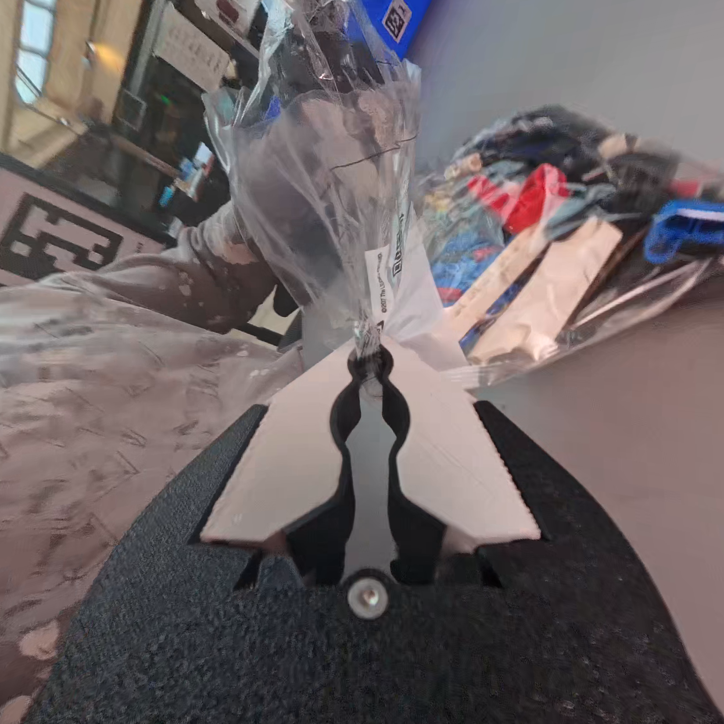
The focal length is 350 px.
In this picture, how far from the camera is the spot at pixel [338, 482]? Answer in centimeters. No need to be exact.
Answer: 7 centimeters.
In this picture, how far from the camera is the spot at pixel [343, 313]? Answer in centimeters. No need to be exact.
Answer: 12 centimeters.
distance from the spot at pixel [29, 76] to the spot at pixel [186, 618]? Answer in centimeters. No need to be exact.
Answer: 719 centimeters.
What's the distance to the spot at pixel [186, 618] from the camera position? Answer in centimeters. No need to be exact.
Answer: 5 centimeters.
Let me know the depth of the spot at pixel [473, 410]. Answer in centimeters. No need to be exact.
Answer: 9 centimeters.
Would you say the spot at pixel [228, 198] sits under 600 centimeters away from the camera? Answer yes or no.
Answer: Yes.
